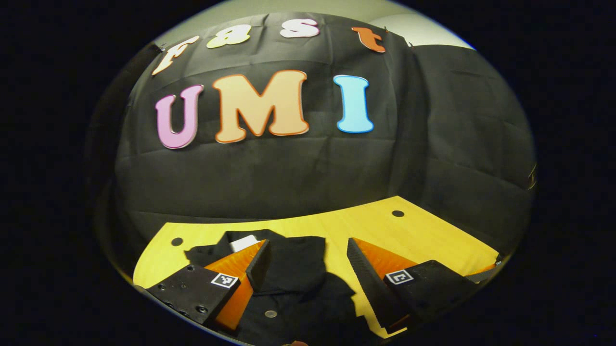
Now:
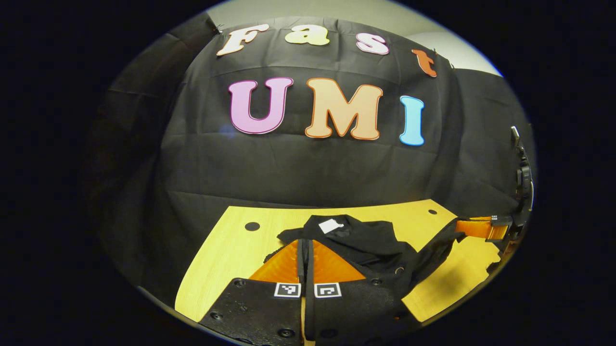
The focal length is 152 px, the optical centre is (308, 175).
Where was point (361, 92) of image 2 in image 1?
[276, 80]
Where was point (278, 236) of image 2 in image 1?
[186, 253]
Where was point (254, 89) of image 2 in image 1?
[173, 103]
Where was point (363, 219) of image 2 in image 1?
[289, 234]
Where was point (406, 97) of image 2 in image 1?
[342, 77]
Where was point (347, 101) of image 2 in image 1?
[259, 93]
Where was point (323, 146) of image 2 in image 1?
[241, 150]
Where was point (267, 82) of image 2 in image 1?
[182, 94]
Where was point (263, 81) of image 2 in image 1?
[179, 94]
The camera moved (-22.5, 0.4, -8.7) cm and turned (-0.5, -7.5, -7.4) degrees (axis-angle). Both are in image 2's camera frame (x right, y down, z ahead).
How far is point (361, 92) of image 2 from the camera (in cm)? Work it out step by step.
Match in image 1: (276, 80)
Lens distortion: too large to triangulate
Depth ≈ 52.2 cm
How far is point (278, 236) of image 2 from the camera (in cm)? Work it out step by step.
Match in image 1: (186, 253)
Lens distortion: too large to triangulate
Depth ≈ 39.5 cm
